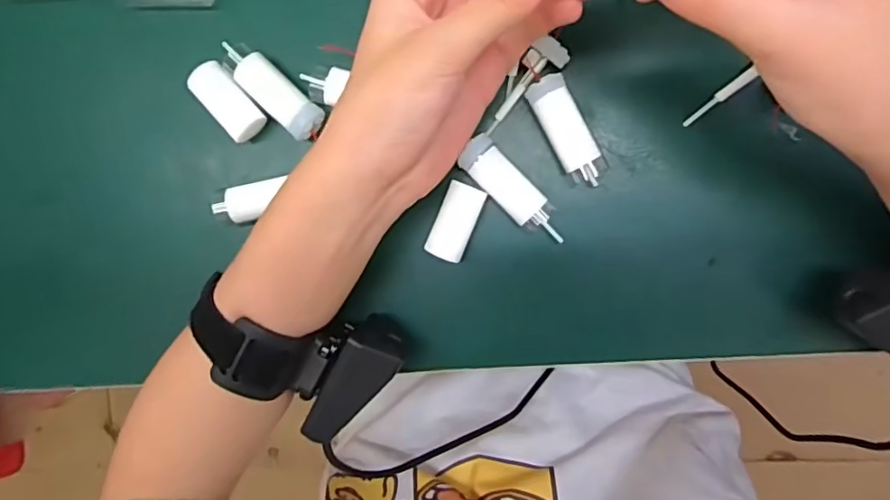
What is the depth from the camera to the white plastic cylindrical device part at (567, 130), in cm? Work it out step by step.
Edge pixels: (539, 78), (594, 187)
True size across the line of sight ≈ 6.2 cm
Size in the image = sqrt((594 - 539)^2 + (187 - 78)^2) = 122 px
Focal length ≈ 580 px
Depth = focal length * true size / size in the image = 580 * 6.2 / 122 = 29.5 cm
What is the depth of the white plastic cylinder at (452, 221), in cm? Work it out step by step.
Edge pixels: (470, 185), (440, 259)
True size across the line of sight ≈ 4.2 cm
Size in the image = sqrt((470 - 440)^2 + (259 - 185)^2) = 80 px
Depth = focal length * true size / size in the image = 580 * 4.2 / 80 = 30.4 cm
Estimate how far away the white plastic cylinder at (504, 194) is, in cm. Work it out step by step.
Edge pixels: (467, 144), (563, 241)
True size across the line of sight ≈ 7.2 cm
Size in the image = sqrt((563 - 467)^2 + (241 - 144)^2) = 136 px
Depth = focal length * true size / size in the image = 580 * 7.2 / 136 = 30.7 cm
